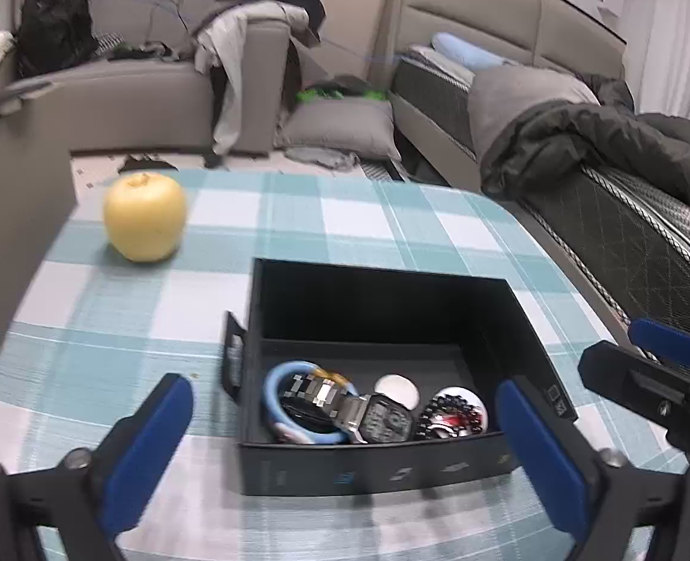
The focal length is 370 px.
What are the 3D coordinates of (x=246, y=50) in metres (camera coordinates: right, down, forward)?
(-0.320, -0.749, 1.005)

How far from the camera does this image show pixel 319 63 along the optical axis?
1652 millimetres

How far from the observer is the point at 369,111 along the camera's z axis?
1.415 metres

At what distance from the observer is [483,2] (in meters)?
1.450

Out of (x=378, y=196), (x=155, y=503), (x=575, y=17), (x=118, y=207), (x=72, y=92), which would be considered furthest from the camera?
(x=575, y=17)

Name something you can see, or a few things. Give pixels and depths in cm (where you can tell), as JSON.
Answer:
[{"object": "black box", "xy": [385, 349], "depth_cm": 27.1}, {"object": "bead bracelet", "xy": [451, 412]}, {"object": "yellow apple", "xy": [145, 217], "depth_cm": 25.1}, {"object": "blue bracelet", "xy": [283, 399]}, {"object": "checked desk", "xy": [283, 229], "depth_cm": 37.0}, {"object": "steel watch", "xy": [361, 410], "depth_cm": 20.6}]

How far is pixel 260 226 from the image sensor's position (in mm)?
366

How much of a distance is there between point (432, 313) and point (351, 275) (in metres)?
0.072

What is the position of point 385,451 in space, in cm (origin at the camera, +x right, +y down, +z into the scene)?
(1.7, 7.0, 13.9)

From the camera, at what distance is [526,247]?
0.448 m

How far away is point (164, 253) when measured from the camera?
0.284 m

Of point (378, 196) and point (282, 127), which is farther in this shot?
point (282, 127)

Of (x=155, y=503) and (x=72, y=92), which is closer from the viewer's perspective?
(x=155, y=503)

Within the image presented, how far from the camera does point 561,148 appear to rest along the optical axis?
63.6cm

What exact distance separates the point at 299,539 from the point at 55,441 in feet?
0.513

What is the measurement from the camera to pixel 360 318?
0.252 metres

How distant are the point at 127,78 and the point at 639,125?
1.429m

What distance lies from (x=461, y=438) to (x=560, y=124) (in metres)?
0.745
